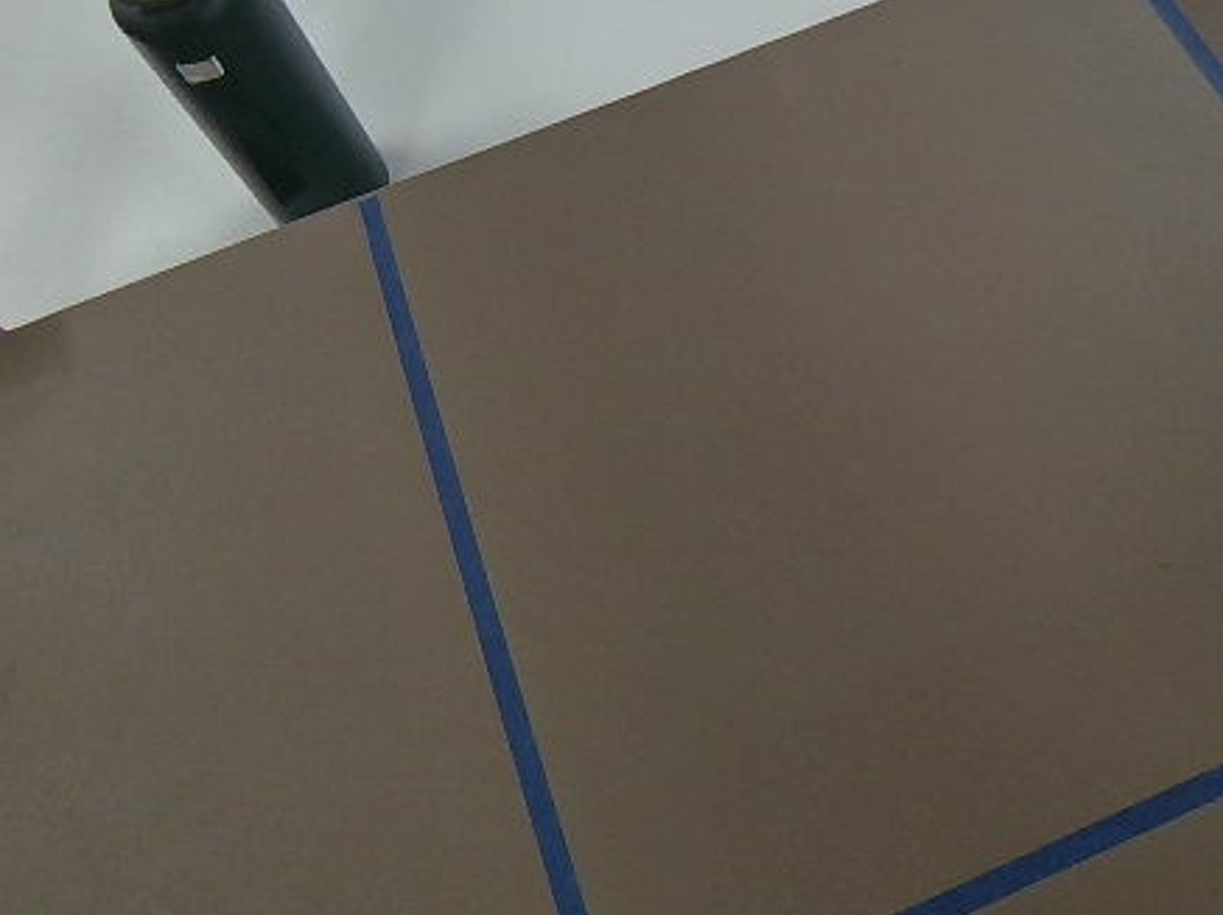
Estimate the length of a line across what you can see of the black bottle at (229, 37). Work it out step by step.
Actual size ≈ 6.7 cm
Endpoints: (162, 80), (283, 4)
Size in the image = √((283 − 162)² + (80 − 4)²) = 143 px
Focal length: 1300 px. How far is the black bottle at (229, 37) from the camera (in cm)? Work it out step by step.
Distance from the camera = focal length × actual size ÷ size in the image = 1300 × 6.7 ÷ 143 = 60.9 cm
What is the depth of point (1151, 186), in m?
0.599
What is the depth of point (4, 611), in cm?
54.7
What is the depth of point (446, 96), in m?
0.799
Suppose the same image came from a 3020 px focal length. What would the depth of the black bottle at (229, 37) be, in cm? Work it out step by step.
Distance from the camera = focal length × actual size ÷ size in the image = 3020 × 6.7 ÷ 143 = 141.5 cm
